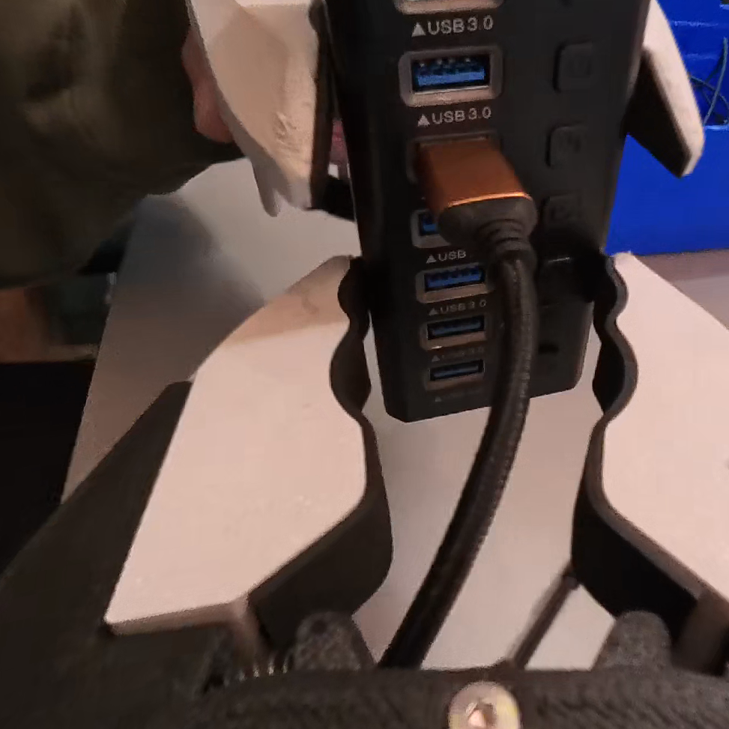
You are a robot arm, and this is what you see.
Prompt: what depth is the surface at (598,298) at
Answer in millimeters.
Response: The camera is 118 millimeters from the surface at (598,298).

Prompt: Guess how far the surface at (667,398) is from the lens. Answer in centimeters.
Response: The surface at (667,398) sits about 8.2 centimeters away.

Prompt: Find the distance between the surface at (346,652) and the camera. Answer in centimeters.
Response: Roughly 6.3 centimeters.

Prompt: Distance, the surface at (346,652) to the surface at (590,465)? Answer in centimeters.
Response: I get 3.6 centimeters.

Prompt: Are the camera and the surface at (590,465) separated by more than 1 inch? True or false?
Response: true

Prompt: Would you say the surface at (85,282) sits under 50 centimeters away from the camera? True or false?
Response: false

